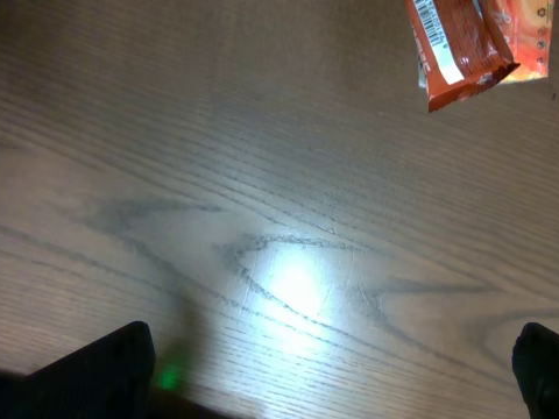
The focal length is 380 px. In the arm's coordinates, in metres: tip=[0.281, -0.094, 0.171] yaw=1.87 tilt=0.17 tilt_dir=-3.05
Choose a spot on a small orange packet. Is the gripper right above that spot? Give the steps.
Small orange packet: pixel (465, 54)
Where the gripper would land: (321, 184)
Error right in the picture ≈ 0.072 m
Error up in the picture ≈ 0.082 m
Picture right, in the arm's axes = (cos(yaw), sin(yaw)) = (cos(1.87), sin(1.87)) = (-0.295, 0.956)
Picture up, in the arm's axes = (-sin(yaw), cos(yaw)) = (-0.956, -0.295)
Move = error right × picture right + error up × picture up = 0.072 × (-0.295, 0.956) + 0.082 × (-0.956, -0.295) = (-0.100, 0.045) m
Target = tip + move = (0.281, -0.094) + (-0.100, 0.045) = (0.181, -0.049) m
Length of the move = √((-0.100)² + 0.045²) = 0.110 m
Lined up (within 0.02 m)? 0.110 ≥ 0.02, so no
